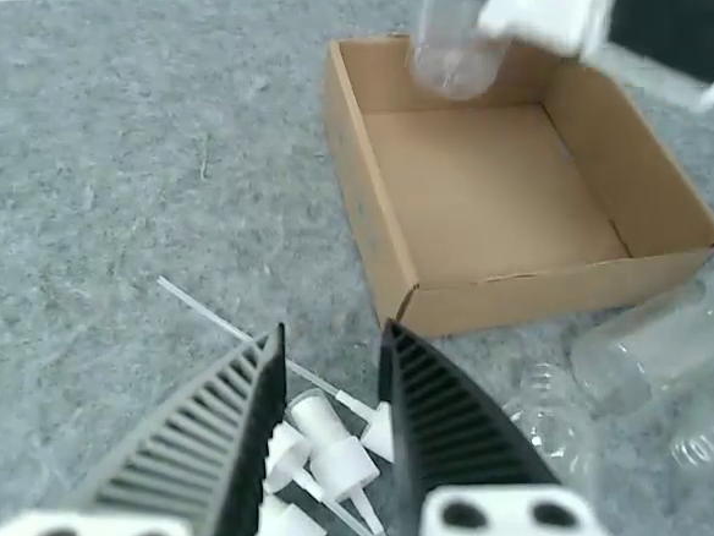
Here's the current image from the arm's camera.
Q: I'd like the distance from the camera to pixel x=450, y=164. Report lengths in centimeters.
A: 37.5 cm or so.
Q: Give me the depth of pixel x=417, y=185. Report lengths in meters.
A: Maybe 0.362 m.
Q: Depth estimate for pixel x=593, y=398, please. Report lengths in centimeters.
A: It's roughly 27.9 cm from the lens.
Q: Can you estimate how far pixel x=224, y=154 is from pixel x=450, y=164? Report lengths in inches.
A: Best guess: 5.9 in.
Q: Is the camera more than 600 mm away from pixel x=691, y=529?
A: Nope.
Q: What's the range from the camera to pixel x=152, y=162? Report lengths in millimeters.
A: Looks like 341 mm.
